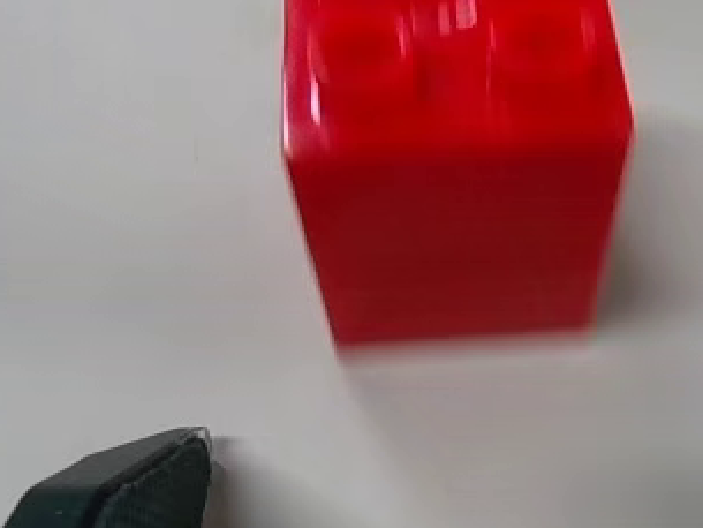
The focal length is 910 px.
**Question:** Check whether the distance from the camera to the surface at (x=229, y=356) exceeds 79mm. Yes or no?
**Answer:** Yes

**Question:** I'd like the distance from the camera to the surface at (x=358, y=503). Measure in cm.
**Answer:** 9.7cm or so.

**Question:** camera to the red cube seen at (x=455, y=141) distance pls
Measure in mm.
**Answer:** Roughly 81mm from the viewpoint.

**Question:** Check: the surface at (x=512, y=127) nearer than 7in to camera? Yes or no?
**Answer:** Yes

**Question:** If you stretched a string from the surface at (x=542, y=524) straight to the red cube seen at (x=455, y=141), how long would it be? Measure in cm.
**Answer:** Looks like 4.1cm.

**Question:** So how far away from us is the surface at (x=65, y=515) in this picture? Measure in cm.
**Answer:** I'd estimate 7.2cm.

